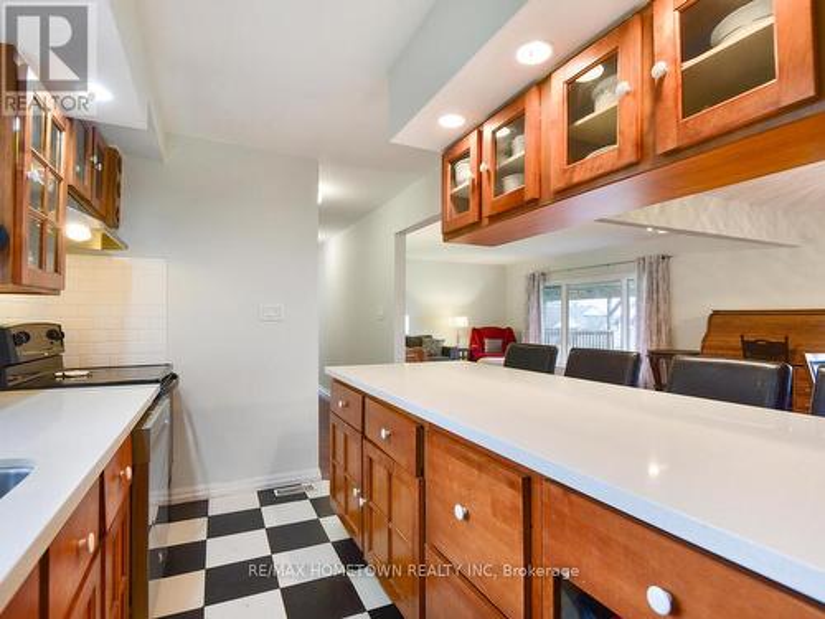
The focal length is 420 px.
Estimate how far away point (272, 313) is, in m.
2.84
